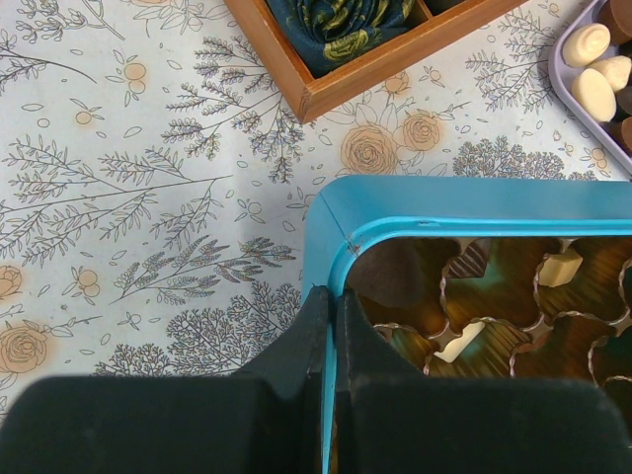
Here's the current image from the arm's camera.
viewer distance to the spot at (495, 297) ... 0.200 m
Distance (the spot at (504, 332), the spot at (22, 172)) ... 0.284 m
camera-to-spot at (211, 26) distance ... 0.280 m
